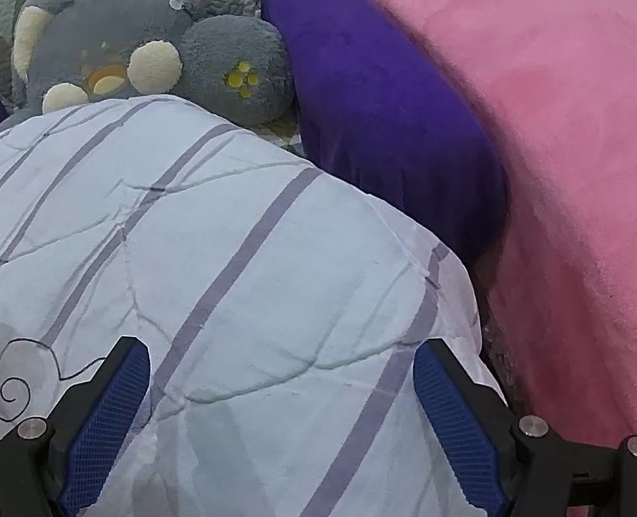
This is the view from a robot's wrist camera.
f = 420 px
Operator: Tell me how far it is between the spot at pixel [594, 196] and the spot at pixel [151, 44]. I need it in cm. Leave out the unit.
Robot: 65.1
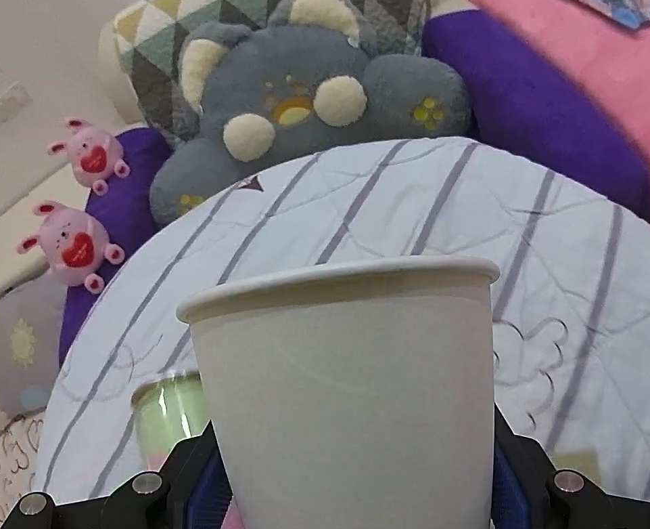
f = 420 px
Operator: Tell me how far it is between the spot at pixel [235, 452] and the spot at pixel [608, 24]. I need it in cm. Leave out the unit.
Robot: 91.1
